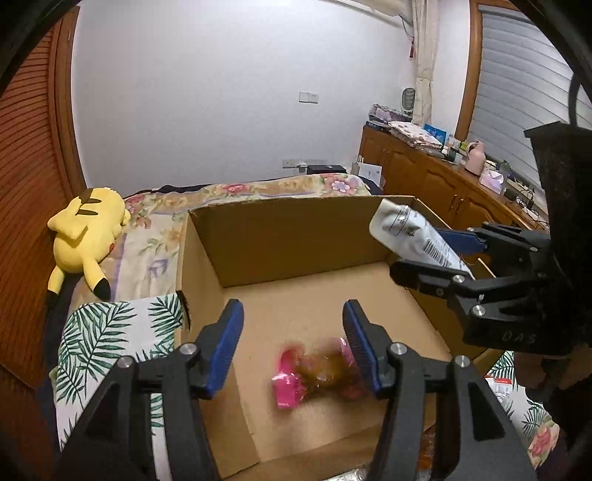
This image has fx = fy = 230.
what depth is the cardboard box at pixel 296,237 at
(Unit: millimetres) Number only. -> 276
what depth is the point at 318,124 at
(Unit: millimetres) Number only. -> 1767
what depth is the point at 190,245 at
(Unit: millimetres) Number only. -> 188
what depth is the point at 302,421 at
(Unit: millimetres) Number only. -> 173
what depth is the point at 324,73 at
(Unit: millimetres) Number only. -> 1461
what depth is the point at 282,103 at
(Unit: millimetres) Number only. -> 1553
